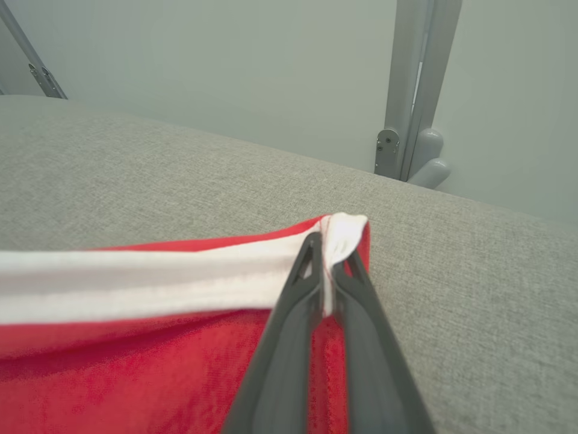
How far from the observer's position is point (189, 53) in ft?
1.631

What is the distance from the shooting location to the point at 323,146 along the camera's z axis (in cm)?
47.9

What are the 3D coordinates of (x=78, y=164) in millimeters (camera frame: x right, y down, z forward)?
(-140, -35, 208)

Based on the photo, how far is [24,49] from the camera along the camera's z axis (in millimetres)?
728

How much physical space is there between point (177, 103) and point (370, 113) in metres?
0.387

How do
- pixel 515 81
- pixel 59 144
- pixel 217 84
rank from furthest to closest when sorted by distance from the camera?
pixel 217 84 > pixel 515 81 > pixel 59 144

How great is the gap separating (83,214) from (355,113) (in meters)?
0.349

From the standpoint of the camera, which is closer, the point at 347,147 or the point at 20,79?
the point at 347,147

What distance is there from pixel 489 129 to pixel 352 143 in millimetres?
182

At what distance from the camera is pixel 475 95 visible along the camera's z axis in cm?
32.1

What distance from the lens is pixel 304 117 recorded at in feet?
1.510

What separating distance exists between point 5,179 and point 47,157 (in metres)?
0.029

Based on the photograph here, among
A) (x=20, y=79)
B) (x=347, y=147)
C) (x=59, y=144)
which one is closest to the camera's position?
(x=59, y=144)

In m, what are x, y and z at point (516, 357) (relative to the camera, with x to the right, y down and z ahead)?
(0.079, 0.049, 0.095)

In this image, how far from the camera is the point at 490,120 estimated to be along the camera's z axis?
329 millimetres

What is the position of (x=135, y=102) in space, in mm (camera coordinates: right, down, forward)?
(-324, -244, 656)

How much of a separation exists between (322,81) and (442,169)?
8.07 inches

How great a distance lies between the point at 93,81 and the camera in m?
0.686

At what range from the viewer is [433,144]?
0.379 meters

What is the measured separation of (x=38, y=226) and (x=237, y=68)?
0.388m

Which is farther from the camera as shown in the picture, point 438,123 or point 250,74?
point 250,74

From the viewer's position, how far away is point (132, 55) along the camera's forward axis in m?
0.567

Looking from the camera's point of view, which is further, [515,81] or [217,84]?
[217,84]
